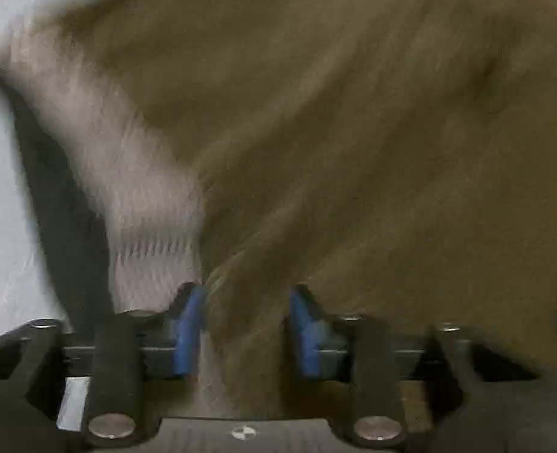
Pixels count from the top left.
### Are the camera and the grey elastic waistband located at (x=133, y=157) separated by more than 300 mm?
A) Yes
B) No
B) No

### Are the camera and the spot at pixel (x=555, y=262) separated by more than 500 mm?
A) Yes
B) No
B) No

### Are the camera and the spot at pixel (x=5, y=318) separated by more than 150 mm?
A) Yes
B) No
A) Yes

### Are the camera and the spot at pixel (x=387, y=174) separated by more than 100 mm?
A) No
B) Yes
B) Yes

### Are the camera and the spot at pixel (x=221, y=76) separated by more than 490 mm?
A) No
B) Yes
A) No

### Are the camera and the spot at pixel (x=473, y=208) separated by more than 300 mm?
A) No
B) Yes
A) No

